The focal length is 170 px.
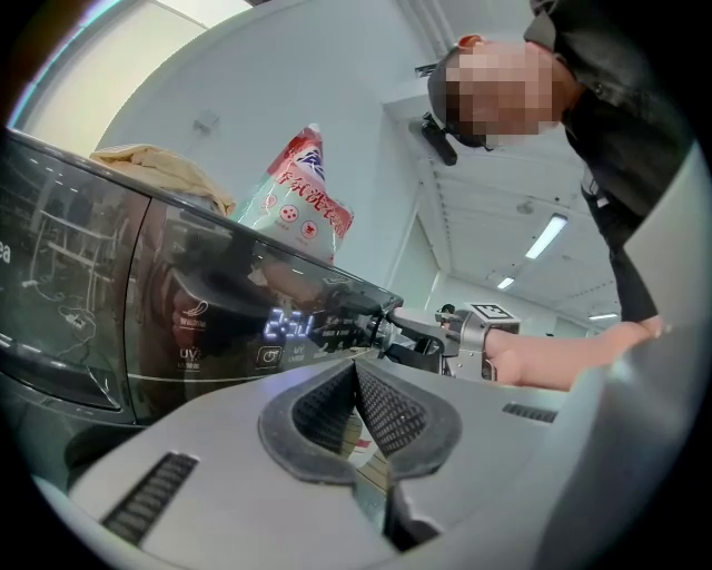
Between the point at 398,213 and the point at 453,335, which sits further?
the point at 398,213

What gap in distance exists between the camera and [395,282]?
256.3cm

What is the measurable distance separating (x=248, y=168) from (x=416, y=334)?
2.989ft

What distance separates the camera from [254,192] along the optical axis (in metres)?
0.207

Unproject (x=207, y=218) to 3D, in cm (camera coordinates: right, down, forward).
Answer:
(-7.4, -3.1, 6.7)

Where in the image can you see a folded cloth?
(155, 167)

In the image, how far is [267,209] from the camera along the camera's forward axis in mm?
188

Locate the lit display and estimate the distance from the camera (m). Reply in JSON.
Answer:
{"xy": [288, 326], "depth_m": 0.117}

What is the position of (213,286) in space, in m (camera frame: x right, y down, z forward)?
(-0.075, 0.003, 0.074)

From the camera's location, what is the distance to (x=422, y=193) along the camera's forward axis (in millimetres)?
2073

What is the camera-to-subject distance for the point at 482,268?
166.91 inches

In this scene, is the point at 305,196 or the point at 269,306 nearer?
the point at 269,306

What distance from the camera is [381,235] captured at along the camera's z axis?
1.619 meters

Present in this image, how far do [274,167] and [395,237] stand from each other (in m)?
1.788

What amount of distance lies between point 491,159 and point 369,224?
1608 mm

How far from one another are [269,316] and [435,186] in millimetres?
2789

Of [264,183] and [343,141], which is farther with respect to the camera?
[343,141]

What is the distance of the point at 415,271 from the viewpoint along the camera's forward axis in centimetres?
321.1

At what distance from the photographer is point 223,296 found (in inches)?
3.12
